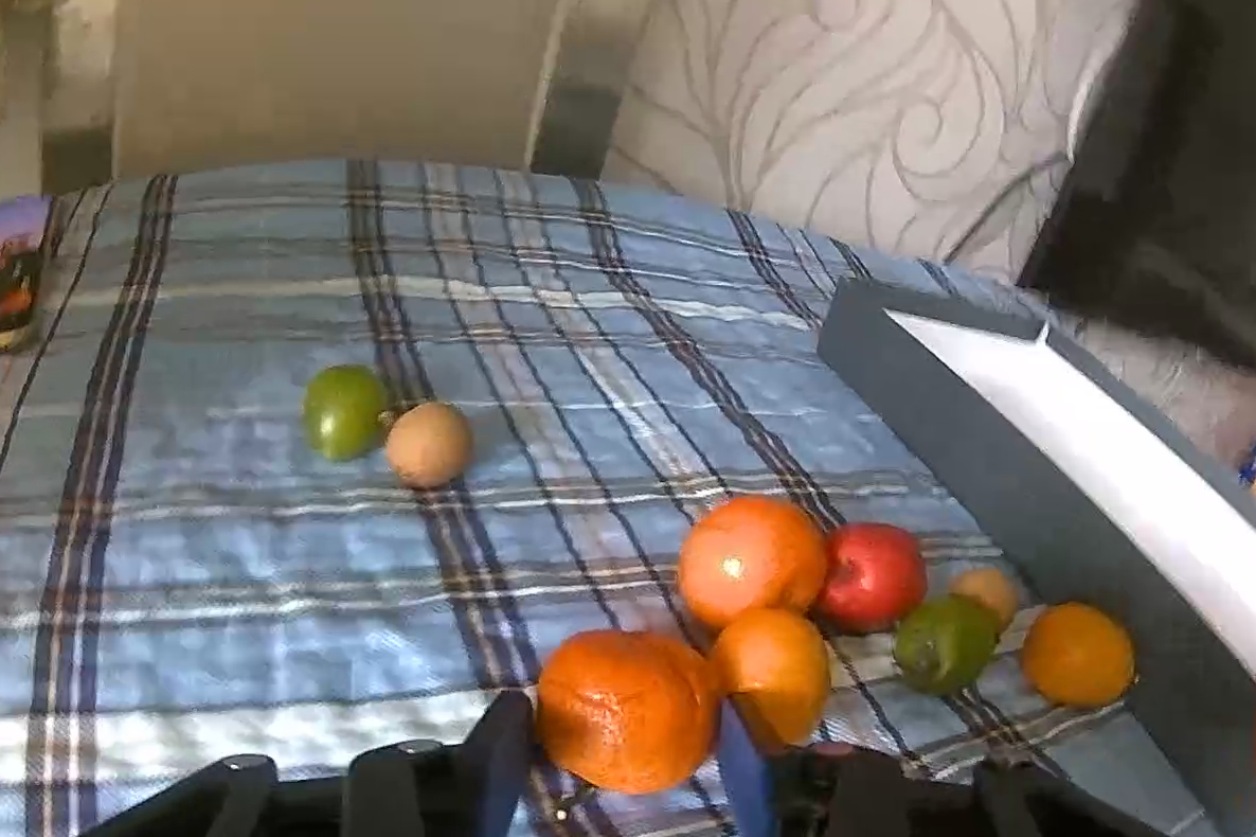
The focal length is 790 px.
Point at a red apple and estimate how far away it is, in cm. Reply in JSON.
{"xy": [878, 576], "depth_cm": 20.8}
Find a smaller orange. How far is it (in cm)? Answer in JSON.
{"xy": [772, 658], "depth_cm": 17.1}
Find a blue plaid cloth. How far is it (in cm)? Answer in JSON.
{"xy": [77, 567], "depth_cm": 16.6}
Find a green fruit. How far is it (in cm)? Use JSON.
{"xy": [342, 399], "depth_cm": 21.7}
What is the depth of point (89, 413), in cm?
21.0
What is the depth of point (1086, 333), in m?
0.887
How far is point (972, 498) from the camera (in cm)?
29.2
